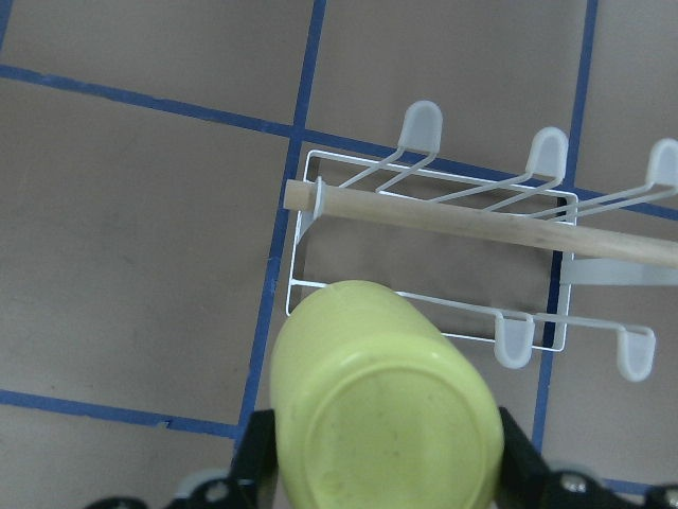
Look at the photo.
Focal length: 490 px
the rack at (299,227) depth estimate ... 38.8 centimeters
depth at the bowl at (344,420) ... no bowl in this image
